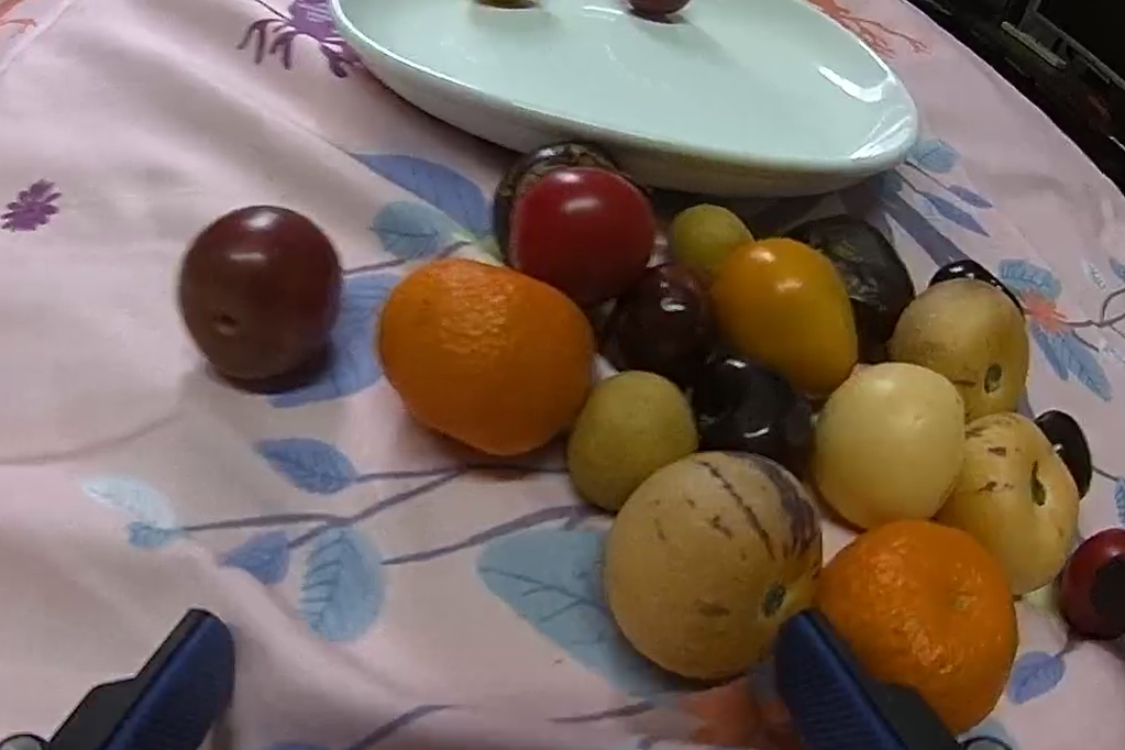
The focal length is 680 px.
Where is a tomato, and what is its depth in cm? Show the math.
Location: (584, 227)
Opposite edges: (520, 195), (647, 265)
Size in pixels = sqrt((647 - 520)^2 + (265 - 195)^2) = 145 px
Physical size ≈ 3.2 cm
Distance = focal length * physical size / size in pixels = 680 * 3.2 / 145 = 15.0 cm
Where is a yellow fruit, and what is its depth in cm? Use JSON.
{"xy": [712, 549], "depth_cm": 10.4}
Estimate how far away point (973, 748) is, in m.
0.063
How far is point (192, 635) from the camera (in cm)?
9.8
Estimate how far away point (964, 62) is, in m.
0.360
